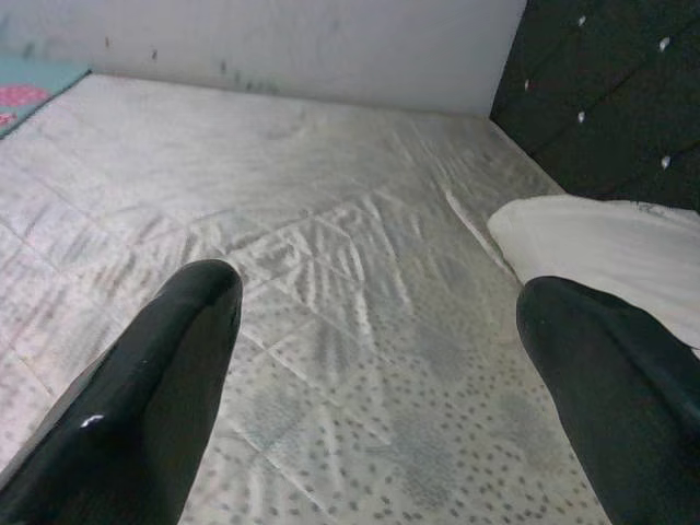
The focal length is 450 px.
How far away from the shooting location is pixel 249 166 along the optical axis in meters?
0.908

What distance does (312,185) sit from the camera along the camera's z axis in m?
0.887

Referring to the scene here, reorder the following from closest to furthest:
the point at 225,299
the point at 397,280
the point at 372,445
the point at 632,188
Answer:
the point at 225,299
the point at 372,445
the point at 397,280
the point at 632,188

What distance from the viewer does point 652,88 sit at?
2.767ft

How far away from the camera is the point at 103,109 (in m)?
1.014

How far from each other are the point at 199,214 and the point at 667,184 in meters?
0.833

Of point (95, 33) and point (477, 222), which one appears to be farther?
point (95, 33)

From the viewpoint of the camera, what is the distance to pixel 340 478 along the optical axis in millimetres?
429

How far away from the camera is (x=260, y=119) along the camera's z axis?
111.6cm

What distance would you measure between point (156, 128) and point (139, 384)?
105.1 centimetres

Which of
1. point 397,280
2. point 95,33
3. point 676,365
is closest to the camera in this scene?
point 676,365

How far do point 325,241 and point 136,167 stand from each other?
39.8 centimetres

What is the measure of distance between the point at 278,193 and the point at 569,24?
811 mm

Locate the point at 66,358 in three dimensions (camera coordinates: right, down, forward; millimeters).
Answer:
(-315, 105, 486)

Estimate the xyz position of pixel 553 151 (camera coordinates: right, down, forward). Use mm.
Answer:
(491, -273, 1098)

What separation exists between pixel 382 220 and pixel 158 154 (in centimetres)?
46.7

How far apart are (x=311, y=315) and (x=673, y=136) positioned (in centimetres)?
72.7

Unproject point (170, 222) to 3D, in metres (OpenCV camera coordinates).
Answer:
(-0.296, -0.063, 0.714)

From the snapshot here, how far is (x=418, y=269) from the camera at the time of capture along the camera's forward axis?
725 mm

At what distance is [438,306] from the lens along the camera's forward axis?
657 millimetres

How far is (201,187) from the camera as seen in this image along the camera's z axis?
0.812 metres

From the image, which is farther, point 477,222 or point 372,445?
point 477,222

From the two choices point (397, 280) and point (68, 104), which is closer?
point (397, 280)
